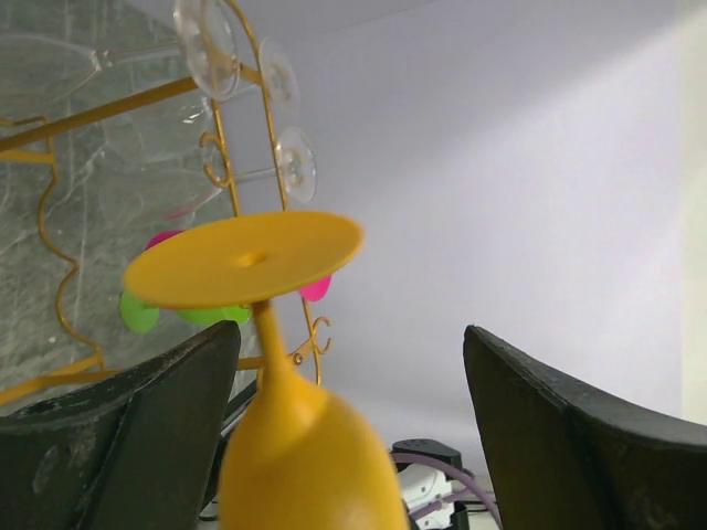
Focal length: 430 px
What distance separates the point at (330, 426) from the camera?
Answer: 16.2cm
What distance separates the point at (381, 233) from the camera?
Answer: 91.4cm
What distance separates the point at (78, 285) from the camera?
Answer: 53.9cm
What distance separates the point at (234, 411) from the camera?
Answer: 82.2cm
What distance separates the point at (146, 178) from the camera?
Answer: 42.7cm
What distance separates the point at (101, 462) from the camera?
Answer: 7.8cm
